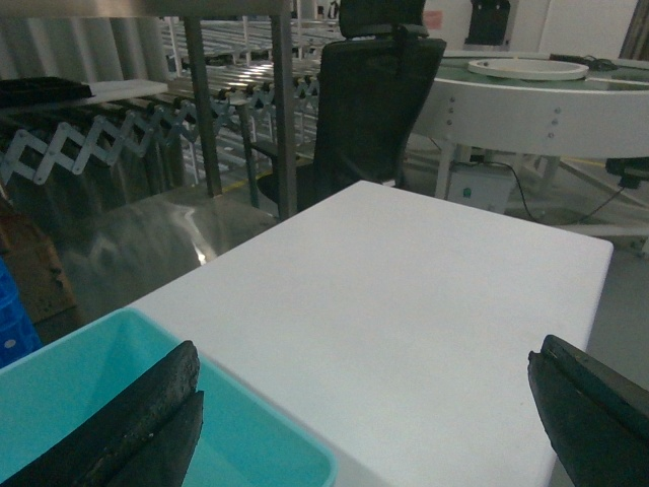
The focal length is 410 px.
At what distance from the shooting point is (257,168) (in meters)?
1.84

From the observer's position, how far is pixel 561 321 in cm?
50.2

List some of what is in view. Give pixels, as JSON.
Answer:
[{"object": "teal blue box", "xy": [72, 391]}]

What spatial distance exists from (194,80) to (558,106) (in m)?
1.27

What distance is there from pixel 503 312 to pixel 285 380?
0.936 feet

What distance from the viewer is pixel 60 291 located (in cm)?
89.2

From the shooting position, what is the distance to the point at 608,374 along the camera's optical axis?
0.280ft

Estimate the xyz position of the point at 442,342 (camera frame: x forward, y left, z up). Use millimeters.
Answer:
(467, -123, -101)

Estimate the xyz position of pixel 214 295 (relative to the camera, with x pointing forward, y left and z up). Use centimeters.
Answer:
(53.7, 15.7, -5.5)

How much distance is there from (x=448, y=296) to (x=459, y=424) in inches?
8.01

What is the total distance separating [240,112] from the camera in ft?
5.56

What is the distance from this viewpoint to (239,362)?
1.422 ft

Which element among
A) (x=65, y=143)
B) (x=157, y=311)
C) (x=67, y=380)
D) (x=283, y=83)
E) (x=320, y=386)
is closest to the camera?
(x=67, y=380)

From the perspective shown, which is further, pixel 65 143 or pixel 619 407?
pixel 65 143

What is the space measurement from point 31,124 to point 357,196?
3.472ft

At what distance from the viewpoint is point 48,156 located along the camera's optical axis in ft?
3.99

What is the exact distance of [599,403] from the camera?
0.263ft

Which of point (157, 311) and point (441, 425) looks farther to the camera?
point (157, 311)
